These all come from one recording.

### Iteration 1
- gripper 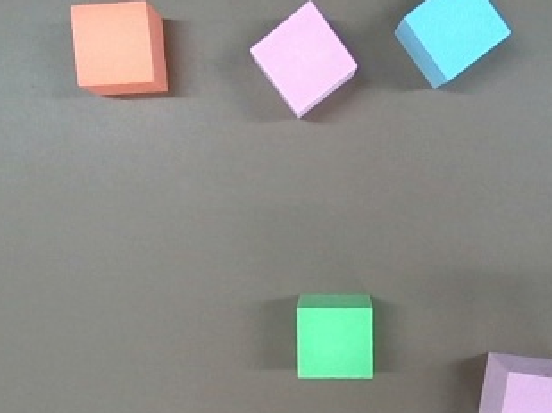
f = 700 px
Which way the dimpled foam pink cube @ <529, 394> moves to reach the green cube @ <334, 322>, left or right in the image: left.

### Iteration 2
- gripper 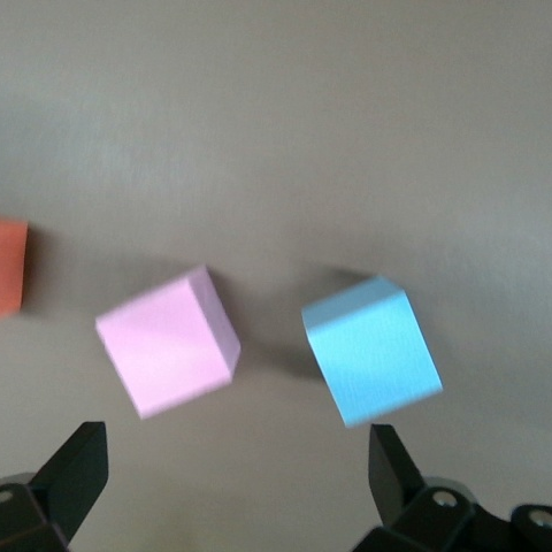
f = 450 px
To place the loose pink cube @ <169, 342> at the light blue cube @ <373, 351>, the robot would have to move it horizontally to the right in the image.
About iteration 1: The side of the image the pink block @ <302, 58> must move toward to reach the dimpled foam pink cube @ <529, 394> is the right.
